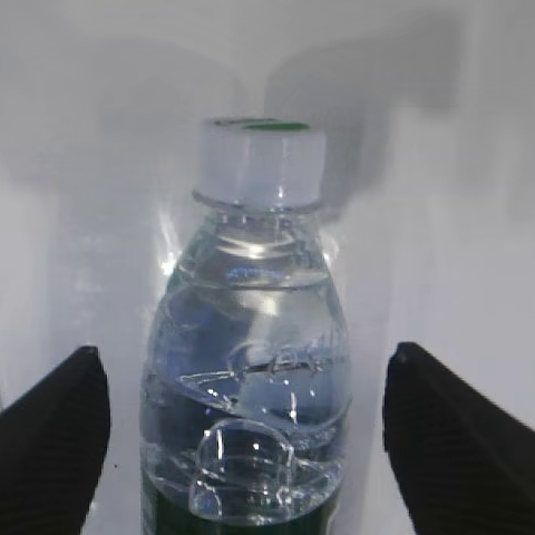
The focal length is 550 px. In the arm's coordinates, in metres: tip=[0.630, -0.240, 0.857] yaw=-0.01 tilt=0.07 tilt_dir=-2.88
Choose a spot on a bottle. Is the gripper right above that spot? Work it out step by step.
Bottle: at (247, 392)
Going straight down, the gripper lands at: (250, 273)
Gap right in the picture ~ 0.000 m
Gap up in the picture ~ -0.014 m
Picture right, in the arm's axes = (cos(yaw), sin(yaw)) = (cos(-0.01), sin(-0.01)) = (1.000, -0.010)
Picture up, in the arm's axes = (-sin(yaw), cos(yaw)) = (0.010, 1.000)
Move = gap right * picture right + gap up * picture up = 0.000 * (1.000, -0.010) + (-0.014) * (0.010, 1.000) = (0.000, -0.014) m
Target = tip + move = (0.630, -0.240) + (0.000, -0.014) = (0.630, -0.254) m
Distance to move = sqrt(0.000**2 + (-0.014)**2) = 0.014 m
Lined up (within 0.02 m)? 0.014 < 0.02, so yes
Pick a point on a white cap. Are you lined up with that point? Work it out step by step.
White cap: at (260, 162)
Going straight down, the gripper lands at: (250, 273)
Gap right in the picture ~ 0.002 m
Gap up in the picture ~ 0.028 m
Picture right, in the arm's axes = (cos(yaw), sin(yaw)) = (cos(-0.01), sin(-0.01)) = (1.000, -0.010)
Picture up, in the arm's axes = (-sin(yaw), cos(yaw)) = (0.010, 1.000)
Move = gap right * picture right + gap up * picture up = 0.002 * (1.000, -0.010) + 0.028 * (0.010, 1.000) = (0.002, 0.028) m
Target = tip + move = (0.630, -0.240) + (0.002, 0.028) = (0.632, -0.212) m
Distance to move = sqrt(0.002**2 + 0.028**2) = 0.028 m
Lined up (within 0.02 m)? 0.028 >= 0.02, so no
